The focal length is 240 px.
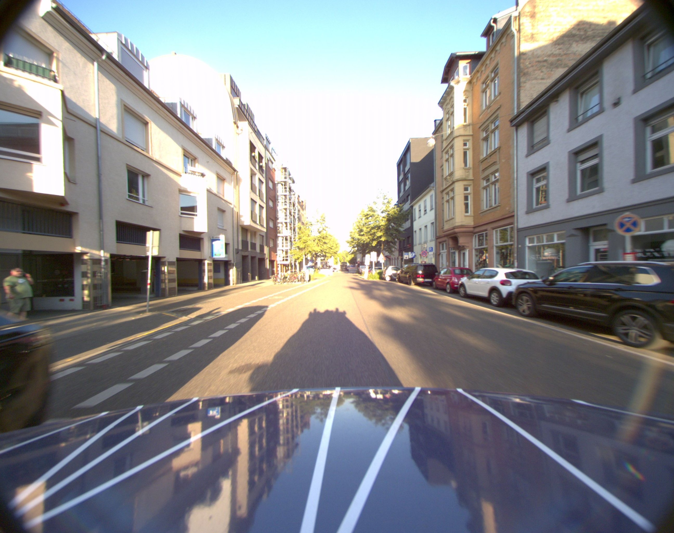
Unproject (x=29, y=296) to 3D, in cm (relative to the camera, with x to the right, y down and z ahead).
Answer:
(-927, 80, 710)

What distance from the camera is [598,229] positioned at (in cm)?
979

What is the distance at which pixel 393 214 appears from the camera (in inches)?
1062

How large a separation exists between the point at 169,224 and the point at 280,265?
24062 millimetres

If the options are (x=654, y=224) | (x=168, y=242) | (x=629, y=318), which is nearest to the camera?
(x=629, y=318)

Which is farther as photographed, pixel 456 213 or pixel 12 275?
pixel 456 213

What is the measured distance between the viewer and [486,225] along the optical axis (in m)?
16.5

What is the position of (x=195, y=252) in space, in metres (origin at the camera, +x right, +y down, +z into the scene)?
(-9.82, -1.18, 16.34)

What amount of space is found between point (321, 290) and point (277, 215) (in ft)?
74.4

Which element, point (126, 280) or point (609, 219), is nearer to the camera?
point (609, 219)

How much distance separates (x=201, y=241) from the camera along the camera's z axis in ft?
55.4

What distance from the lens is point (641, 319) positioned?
14.4 ft

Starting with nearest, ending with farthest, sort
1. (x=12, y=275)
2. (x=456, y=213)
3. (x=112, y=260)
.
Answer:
1. (x=12, y=275)
2. (x=112, y=260)
3. (x=456, y=213)

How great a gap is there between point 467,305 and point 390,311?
11.9 ft

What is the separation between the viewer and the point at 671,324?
3.88 meters

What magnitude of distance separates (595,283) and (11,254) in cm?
1717

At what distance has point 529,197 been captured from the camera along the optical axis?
12711 mm

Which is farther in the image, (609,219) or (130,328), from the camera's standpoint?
(609,219)

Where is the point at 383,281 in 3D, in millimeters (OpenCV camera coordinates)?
(4510, 1255, 23867)

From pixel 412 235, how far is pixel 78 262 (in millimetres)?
32651

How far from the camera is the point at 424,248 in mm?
29040

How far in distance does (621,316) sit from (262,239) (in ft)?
96.8

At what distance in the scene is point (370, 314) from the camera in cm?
802
